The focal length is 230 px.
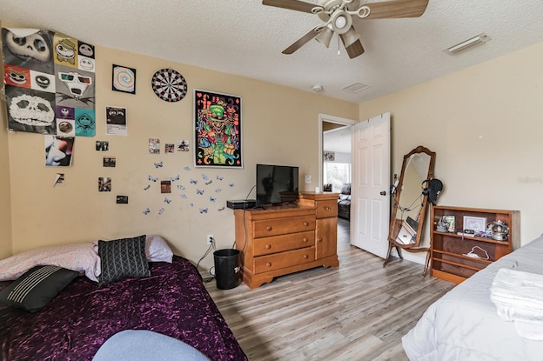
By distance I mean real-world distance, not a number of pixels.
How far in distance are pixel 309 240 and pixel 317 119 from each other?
1.91 meters

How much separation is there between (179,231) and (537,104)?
4013 millimetres

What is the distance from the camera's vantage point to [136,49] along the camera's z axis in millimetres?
2320

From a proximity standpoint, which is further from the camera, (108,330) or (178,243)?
(178,243)

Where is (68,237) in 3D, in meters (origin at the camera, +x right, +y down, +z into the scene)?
(-1.91, 0.54, 2.10)

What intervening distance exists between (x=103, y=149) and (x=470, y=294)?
299 cm

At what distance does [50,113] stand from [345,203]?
6.18m

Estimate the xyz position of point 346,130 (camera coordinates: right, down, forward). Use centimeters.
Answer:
(195, -131, 586)

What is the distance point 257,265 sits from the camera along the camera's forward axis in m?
2.49

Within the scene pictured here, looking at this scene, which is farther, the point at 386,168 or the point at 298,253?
the point at 386,168

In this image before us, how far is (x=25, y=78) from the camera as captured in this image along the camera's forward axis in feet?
6.36

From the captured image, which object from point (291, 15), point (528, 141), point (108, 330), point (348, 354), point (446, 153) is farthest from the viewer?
point (446, 153)

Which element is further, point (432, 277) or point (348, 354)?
point (432, 277)

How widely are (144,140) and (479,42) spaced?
3.55m

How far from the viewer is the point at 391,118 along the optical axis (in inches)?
143

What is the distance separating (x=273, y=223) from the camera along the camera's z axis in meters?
2.58

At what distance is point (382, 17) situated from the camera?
59.0 inches

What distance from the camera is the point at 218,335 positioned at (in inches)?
45.0

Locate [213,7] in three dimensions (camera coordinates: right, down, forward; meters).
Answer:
(-0.45, -1.34, 1.74)

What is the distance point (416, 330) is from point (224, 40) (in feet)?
8.70

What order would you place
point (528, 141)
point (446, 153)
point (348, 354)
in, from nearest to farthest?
point (348, 354)
point (528, 141)
point (446, 153)

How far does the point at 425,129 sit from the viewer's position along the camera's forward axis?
10.5 feet

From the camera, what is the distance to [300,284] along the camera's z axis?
260 cm
